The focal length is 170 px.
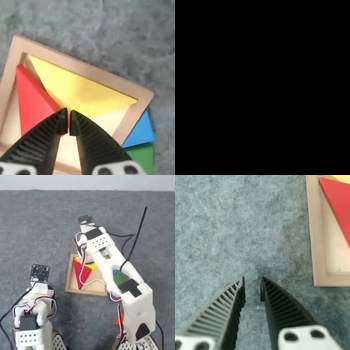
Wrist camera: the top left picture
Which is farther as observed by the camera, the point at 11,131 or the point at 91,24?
the point at 11,131

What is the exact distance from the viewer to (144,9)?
4.95 inches

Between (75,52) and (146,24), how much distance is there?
0.191ft

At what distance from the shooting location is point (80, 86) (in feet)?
0.446

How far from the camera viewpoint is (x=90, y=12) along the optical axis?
0.413 feet

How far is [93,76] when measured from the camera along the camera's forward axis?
5.28 inches

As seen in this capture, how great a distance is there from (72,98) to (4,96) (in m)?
0.061

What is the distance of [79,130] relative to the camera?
0.103 metres

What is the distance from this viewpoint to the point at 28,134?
0.092 meters

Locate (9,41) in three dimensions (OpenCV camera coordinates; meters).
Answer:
(-0.064, -0.038, 0.133)

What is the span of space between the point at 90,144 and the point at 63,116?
0.028m

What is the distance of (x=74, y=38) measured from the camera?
0.132m

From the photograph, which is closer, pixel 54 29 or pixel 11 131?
pixel 54 29

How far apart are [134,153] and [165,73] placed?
0.258 ft

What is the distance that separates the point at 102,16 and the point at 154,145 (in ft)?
0.426

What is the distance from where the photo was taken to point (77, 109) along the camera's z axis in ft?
0.468

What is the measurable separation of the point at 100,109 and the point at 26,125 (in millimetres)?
68

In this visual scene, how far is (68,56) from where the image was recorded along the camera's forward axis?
13.2cm

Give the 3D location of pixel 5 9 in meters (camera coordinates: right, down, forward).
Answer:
(-0.064, -0.061, 0.125)

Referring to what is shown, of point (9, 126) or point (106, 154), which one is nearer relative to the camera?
point (106, 154)

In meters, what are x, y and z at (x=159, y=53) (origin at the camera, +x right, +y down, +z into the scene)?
(0.058, -0.028, 0.137)

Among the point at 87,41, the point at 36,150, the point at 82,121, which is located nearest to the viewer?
the point at 36,150

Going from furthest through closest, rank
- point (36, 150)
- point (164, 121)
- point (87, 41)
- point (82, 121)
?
point (164, 121)
point (87, 41)
point (82, 121)
point (36, 150)
